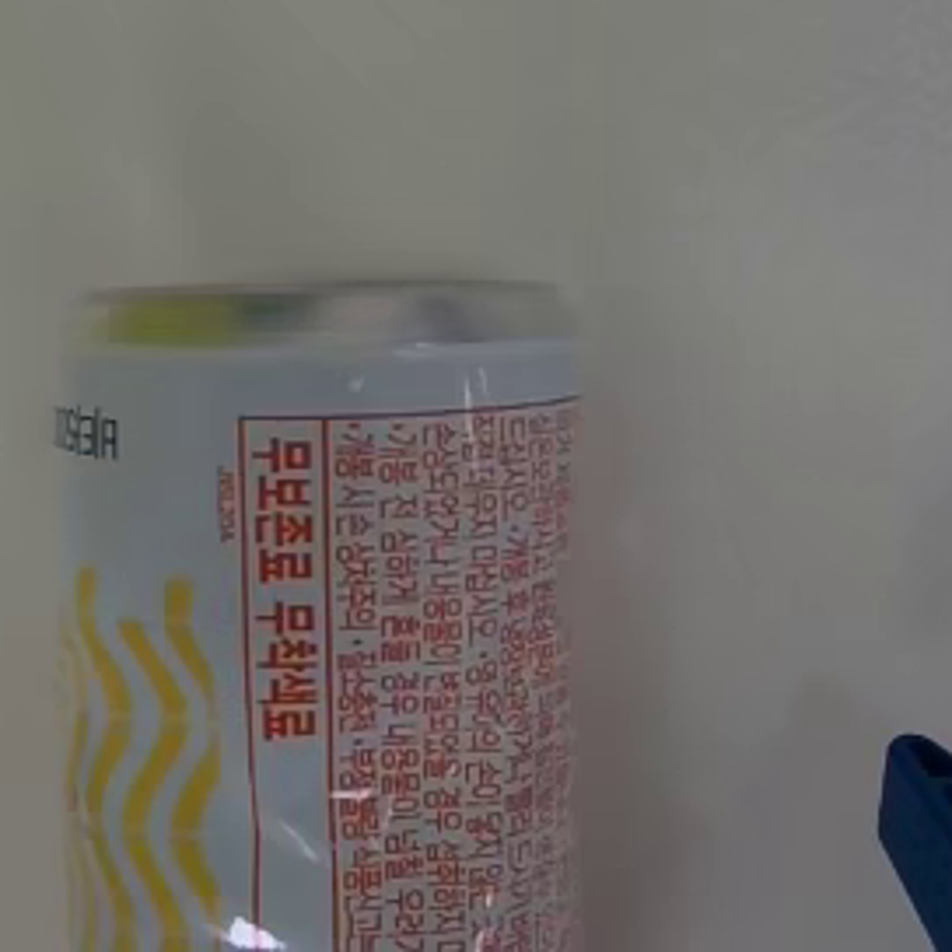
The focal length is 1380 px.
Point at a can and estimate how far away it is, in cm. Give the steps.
Pixel: (330, 918)
Opposite edges: (72, 899), (572, 895)
Span in the image = √((572 - 72)² + (899 - 895)²) = 500 px
Real span ≈ 4.7 cm
Depth = focal length · real span / span in the image = 1380 · 4.7 / 500 = 13.0 cm
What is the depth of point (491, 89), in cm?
15.6
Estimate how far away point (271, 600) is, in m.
0.115
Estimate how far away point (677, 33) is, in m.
0.151
